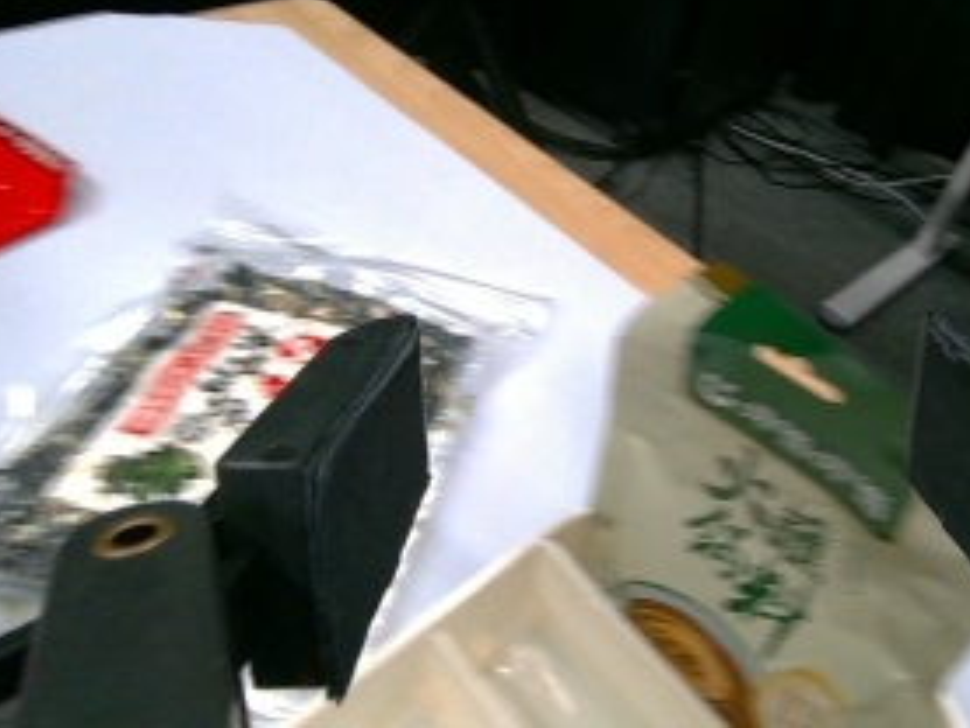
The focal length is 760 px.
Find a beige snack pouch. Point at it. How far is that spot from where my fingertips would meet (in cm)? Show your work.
Where the fingertips would meet: pixel (661, 353), depth ≈ 11.2 cm
Beige snack pouch: pixel (758, 544), depth ≈ 23.1 cm
Ahead = object depth − fingertip depth = 23.1 − 11.2 = 11.9 cm
Right of the fingertips ≈ 3.9 cm
Down from the fingertips ≈ 6.5 cm
Straight-line distance = √(ahead² + right² + down²) = √(11.9² + 3.9² + 6.5²) = 14.1 cm
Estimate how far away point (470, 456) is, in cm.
35.3
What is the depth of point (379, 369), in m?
0.081
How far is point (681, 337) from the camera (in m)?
0.225
